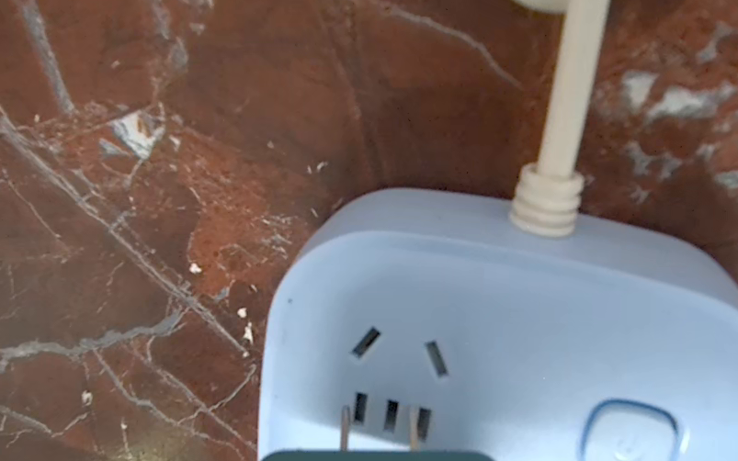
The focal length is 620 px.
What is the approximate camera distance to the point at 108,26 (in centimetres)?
14.1

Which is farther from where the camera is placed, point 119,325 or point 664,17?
point 119,325

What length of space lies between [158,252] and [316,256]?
0.061 metres

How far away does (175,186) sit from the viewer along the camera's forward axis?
0.150 m

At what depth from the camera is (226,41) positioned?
13.6 cm

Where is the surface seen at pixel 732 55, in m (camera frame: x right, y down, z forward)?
(0.066, -0.029, 0.116)

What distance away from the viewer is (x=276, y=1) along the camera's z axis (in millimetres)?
131

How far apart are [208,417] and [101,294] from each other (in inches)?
1.68

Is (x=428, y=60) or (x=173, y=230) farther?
(x=173, y=230)

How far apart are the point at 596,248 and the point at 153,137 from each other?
101 mm

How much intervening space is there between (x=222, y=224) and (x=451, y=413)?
0.070 m

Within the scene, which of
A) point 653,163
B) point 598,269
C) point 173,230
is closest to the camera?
point 598,269

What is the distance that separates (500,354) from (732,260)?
0.182 ft

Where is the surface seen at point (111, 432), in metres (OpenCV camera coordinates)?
(-0.077, 0.058, 0.182)

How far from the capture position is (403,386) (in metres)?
0.118

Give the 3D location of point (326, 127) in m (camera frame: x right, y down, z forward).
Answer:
(-0.009, -0.020, 0.137)

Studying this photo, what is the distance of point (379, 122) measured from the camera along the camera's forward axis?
0.135 metres

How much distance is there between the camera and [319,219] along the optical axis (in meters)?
0.145

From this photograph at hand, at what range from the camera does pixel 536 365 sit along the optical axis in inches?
4.36

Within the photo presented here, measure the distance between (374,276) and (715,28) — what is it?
75 millimetres

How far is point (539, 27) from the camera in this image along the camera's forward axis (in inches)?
4.80

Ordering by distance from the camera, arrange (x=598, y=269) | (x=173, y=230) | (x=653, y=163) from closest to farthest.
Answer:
(x=598, y=269) → (x=653, y=163) → (x=173, y=230)

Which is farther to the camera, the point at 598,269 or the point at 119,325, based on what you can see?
the point at 119,325
